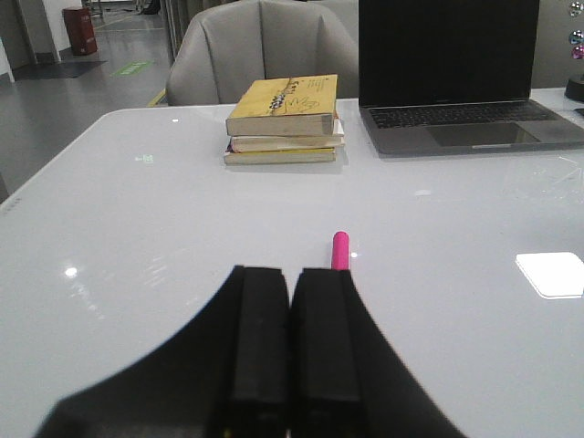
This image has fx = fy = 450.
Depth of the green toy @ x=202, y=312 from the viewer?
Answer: I can't find the green toy in this picture.
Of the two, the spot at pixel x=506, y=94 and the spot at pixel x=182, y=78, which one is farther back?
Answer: the spot at pixel x=182, y=78
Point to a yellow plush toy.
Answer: I don't see any yellow plush toy in this image.
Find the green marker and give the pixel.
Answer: I'd need a view that shows the green marker, and this one doesn't.
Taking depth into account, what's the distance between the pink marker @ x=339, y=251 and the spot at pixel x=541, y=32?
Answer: ~94.5 cm
